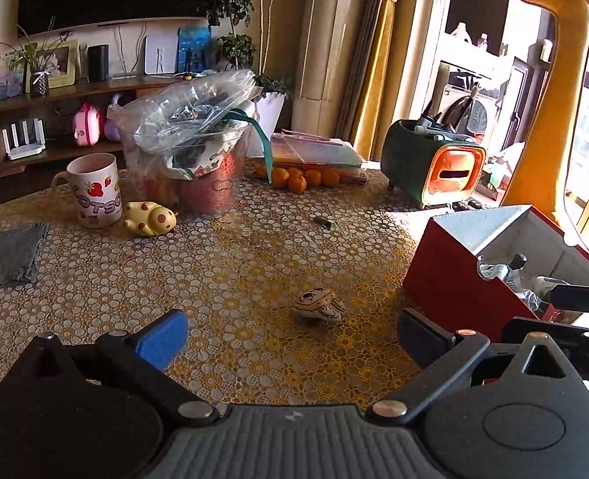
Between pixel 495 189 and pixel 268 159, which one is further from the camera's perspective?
pixel 495 189

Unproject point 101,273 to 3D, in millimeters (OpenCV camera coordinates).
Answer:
(-250, 45, 377)

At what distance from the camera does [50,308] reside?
0.313 meters

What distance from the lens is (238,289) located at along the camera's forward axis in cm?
39.4

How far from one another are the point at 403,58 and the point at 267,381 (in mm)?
1758

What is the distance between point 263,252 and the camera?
0.459 m

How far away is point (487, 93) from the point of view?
186.1cm

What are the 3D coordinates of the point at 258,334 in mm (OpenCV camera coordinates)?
(-39, 102, 344)

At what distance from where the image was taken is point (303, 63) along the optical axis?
1.707 m

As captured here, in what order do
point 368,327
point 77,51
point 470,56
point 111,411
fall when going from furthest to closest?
1. point 470,56
2. point 77,51
3. point 368,327
4. point 111,411

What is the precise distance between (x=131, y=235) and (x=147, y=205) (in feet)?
0.186

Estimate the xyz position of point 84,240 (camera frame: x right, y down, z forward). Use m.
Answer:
(-0.311, 0.003, 0.420)

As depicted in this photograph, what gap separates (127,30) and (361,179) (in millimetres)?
1722

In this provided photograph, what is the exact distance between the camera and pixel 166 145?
43.8 centimetres

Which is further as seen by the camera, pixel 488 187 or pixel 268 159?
pixel 488 187

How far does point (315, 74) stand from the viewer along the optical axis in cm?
169.8

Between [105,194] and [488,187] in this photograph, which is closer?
[105,194]

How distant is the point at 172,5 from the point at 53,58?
2.469ft

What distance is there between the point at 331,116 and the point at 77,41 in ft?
5.203

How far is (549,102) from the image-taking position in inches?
24.97

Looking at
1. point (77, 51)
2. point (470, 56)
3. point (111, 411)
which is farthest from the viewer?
point (470, 56)

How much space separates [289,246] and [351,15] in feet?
5.243

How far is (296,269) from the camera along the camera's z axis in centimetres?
44.1
